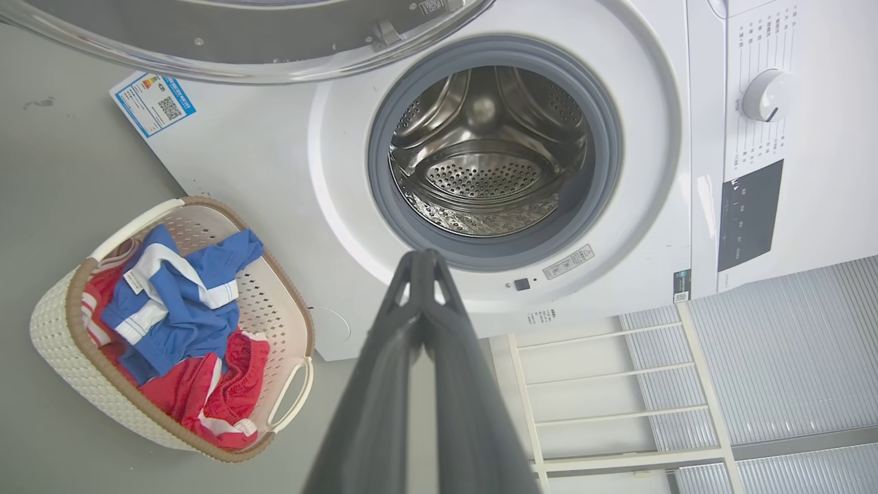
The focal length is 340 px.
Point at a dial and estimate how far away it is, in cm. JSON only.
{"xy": [769, 91], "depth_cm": 36.6}
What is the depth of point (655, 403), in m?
1.70
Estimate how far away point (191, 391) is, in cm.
39.4
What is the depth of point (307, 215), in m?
0.52
